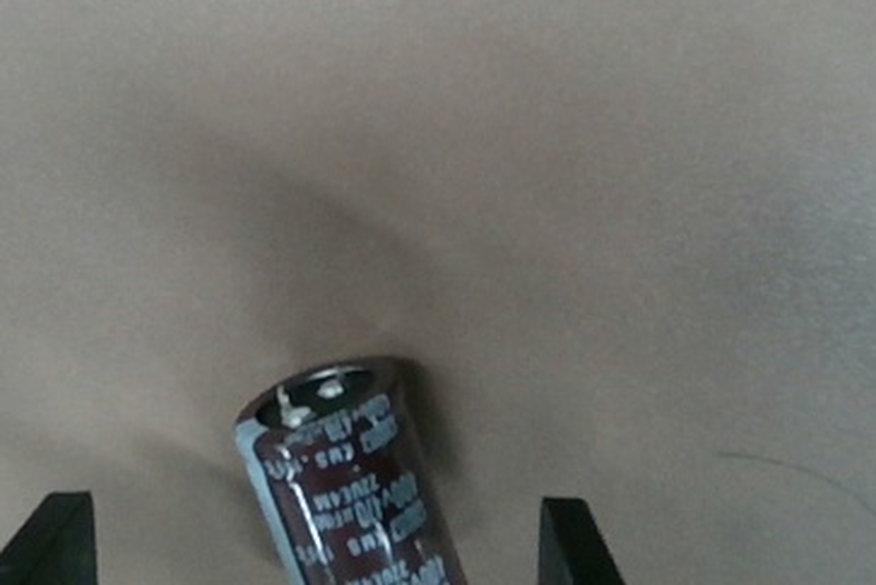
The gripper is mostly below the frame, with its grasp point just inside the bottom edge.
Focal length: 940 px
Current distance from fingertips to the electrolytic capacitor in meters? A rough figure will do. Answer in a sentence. It's 0.02 m.
